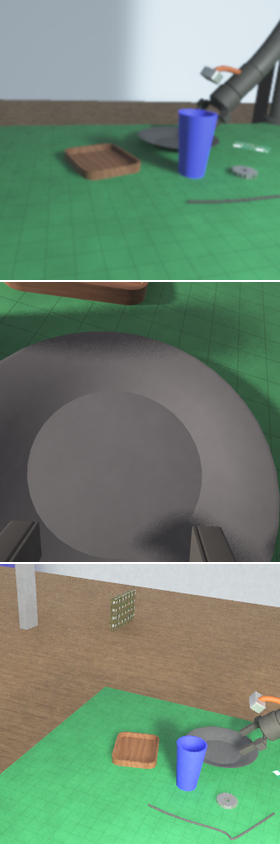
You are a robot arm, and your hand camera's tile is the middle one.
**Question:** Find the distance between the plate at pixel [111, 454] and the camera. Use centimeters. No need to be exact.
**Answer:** 16 centimeters

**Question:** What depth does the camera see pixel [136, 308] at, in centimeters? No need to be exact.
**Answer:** 25 centimeters

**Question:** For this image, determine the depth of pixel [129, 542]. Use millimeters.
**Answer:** 140 millimeters

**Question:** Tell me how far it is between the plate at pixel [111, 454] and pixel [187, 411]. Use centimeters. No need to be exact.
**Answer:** 7 centimeters

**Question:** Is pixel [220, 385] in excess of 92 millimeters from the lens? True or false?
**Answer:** True

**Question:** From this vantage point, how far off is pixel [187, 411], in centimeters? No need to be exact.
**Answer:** 19 centimeters

